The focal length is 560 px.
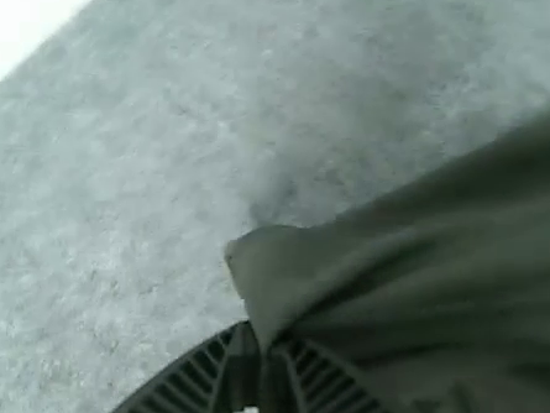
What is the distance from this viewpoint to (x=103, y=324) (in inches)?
10.24

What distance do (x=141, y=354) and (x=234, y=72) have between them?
135 mm

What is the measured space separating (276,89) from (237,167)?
0.126 ft

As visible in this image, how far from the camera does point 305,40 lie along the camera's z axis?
251mm

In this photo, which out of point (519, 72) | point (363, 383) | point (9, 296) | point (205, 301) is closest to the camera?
point (363, 383)

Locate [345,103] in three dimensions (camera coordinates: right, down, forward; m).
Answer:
(0.030, -0.044, 0.241)

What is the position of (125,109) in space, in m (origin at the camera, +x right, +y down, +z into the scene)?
(-0.071, -0.046, 0.273)

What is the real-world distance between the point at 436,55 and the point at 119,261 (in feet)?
0.549

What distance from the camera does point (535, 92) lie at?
21.7 centimetres

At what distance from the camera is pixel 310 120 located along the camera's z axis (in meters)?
0.244

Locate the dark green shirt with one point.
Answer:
(482, 265)

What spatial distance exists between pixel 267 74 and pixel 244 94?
0.014m

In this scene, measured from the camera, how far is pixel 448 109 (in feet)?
0.744

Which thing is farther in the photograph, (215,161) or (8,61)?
(8,61)

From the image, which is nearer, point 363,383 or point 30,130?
point 363,383

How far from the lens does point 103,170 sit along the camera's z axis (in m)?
0.272

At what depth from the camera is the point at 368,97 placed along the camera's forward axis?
23.8 cm

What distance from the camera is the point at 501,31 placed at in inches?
8.86
